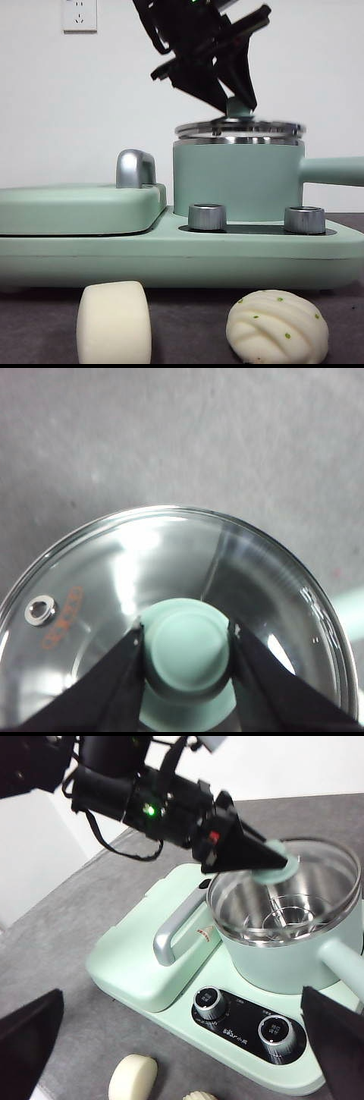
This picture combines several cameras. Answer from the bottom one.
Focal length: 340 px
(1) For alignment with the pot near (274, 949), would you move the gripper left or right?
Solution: Right
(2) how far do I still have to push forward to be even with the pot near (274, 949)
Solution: 18.6 cm
